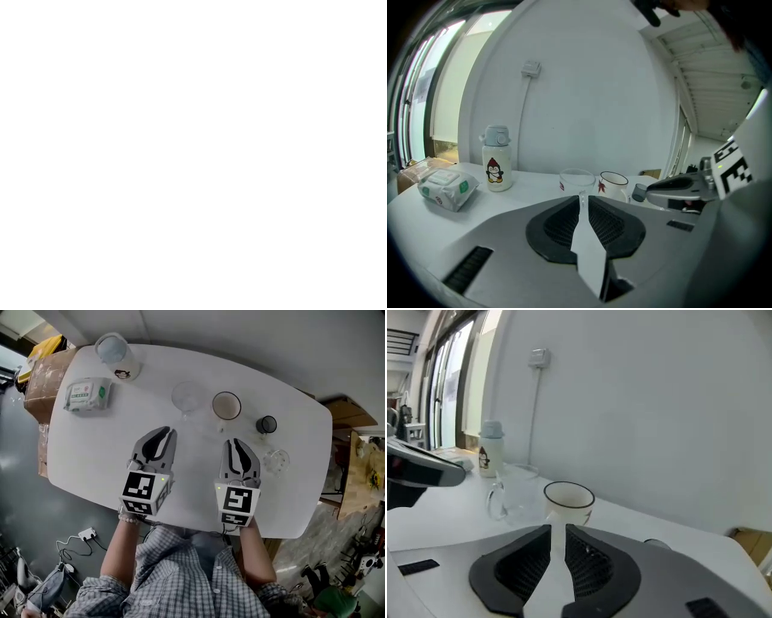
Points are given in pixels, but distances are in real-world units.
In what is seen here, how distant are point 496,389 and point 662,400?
0.771m

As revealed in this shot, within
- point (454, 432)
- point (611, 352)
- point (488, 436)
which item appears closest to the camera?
point (488, 436)

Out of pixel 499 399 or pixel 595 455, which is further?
pixel 499 399

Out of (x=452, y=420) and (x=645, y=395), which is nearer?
(x=645, y=395)

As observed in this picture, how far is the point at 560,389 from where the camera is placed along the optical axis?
0.480 meters

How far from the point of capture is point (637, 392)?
0.415 m

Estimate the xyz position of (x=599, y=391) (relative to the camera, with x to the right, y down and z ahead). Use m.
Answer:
(0.083, -0.265, 0.445)

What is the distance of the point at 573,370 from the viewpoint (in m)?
0.450

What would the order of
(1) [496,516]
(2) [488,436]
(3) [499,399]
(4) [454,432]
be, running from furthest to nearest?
(4) [454,432], (3) [499,399], (2) [488,436], (1) [496,516]

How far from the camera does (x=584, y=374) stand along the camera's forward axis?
444 mm

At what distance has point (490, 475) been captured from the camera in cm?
34.1

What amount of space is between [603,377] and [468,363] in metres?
1.697

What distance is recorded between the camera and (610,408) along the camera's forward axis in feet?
1.476

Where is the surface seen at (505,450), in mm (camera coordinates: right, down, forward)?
(-393, -74, 610)

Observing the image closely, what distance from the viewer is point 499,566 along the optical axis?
0.156 feet

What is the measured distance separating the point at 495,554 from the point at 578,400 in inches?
20.25

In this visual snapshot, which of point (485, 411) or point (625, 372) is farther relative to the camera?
point (485, 411)

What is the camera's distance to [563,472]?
1.780 ft

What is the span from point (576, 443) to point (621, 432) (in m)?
0.173

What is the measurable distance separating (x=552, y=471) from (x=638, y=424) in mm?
384

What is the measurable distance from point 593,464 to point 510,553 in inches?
18.05

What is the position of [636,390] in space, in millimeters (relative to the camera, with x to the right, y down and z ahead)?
(209, -253, 414)

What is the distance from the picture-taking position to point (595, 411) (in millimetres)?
464
